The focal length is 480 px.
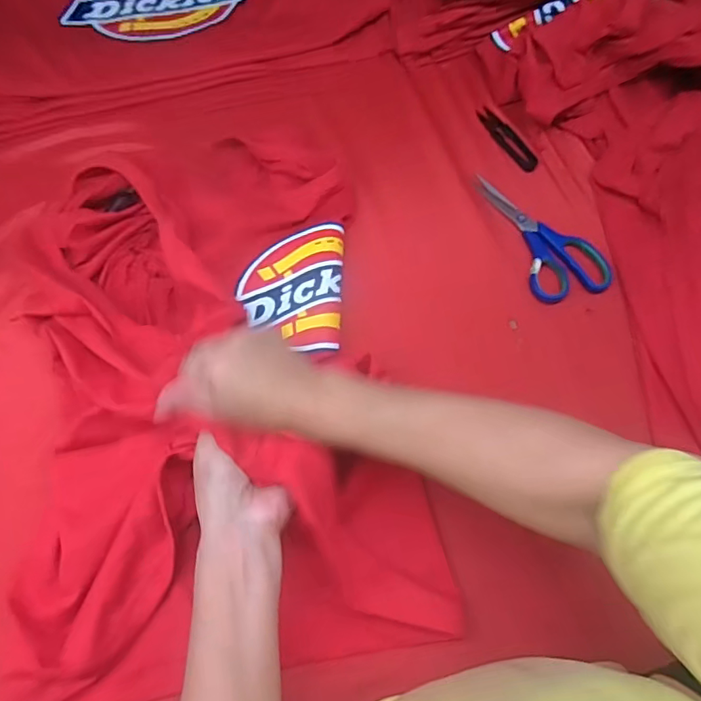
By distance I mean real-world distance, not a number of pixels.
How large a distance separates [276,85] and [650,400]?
52.7cm

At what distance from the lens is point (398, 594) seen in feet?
1.289

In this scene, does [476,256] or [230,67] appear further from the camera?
[230,67]

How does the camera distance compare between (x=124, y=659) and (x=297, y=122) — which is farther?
(x=297, y=122)

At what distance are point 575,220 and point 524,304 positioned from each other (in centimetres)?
12.7

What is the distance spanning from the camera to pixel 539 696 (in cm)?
23.9

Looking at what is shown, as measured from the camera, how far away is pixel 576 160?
56.4 cm

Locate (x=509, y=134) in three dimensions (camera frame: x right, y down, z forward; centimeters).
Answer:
(18.2, -24.9, 58.1)

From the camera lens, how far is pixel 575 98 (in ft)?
1.812

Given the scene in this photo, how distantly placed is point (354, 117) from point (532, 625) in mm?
541

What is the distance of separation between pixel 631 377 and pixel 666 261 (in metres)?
0.120

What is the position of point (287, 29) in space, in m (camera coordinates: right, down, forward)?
(-0.077, -0.382, 0.590)

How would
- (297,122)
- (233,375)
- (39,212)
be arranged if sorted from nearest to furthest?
(233,375)
(39,212)
(297,122)

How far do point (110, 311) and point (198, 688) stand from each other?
32.3 centimetres

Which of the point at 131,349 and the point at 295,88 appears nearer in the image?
the point at 131,349

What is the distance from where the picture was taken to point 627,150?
549mm

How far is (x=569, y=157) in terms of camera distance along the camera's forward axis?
56.7 cm

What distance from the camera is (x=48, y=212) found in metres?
0.492

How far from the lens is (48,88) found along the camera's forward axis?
1.797ft

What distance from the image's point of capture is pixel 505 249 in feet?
1.695

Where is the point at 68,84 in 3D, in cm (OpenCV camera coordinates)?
(-32.6, -30.6, 55.4)

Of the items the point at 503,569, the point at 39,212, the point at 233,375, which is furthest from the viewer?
the point at 39,212

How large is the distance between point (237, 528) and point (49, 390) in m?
0.257
